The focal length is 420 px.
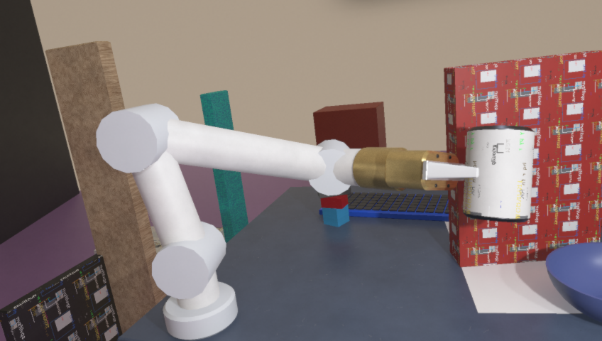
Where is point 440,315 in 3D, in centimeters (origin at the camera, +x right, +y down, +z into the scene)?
(18.4, 19.1, 55.0)

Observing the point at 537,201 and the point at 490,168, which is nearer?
the point at 490,168

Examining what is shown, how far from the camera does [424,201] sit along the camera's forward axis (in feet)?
3.032

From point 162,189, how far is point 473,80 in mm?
450

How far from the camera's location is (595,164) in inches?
24.02

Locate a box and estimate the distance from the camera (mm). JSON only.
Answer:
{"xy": [559, 155], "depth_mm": 610}

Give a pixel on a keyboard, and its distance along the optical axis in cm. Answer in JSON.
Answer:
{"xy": [398, 206], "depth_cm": 91.3}

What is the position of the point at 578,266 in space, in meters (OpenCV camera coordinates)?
(0.380, 0.132, 0.572)

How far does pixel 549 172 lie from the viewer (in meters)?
0.617

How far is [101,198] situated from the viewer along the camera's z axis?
144.6 centimetres

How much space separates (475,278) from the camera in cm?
62.5

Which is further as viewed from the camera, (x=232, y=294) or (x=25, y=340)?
(x=25, y=340)

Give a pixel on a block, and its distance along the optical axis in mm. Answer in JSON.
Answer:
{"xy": [334, 202], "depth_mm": 876}

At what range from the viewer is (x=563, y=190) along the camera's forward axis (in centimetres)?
62.2

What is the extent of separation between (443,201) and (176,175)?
1.972 feet

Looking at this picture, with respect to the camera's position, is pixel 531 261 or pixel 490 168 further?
pixel 531 261

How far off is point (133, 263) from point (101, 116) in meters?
0.521

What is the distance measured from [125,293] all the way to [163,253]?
1.154 m

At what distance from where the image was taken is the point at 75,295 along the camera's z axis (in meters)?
1.405

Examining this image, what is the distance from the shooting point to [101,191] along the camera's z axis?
1436mm
